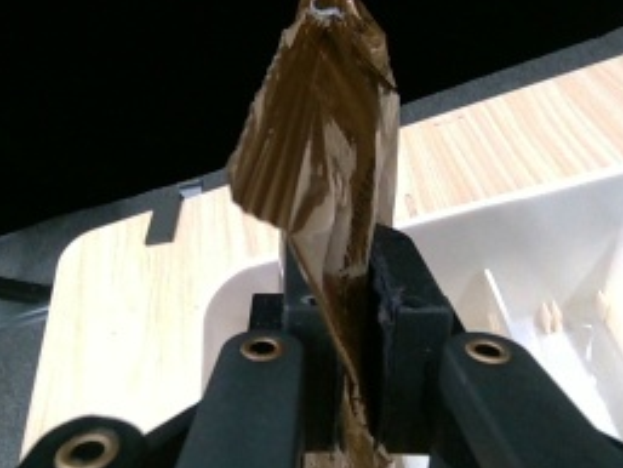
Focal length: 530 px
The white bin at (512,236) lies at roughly 0.213 m from the camera.
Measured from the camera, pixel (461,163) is 0.342 m away.
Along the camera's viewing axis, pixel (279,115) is 0.074 m out.
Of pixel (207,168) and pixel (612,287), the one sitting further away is pixel (207,168).
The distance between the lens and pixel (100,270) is 0.369 m.
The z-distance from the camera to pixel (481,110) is 0.369 m.
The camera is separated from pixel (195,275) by 0.343 m.
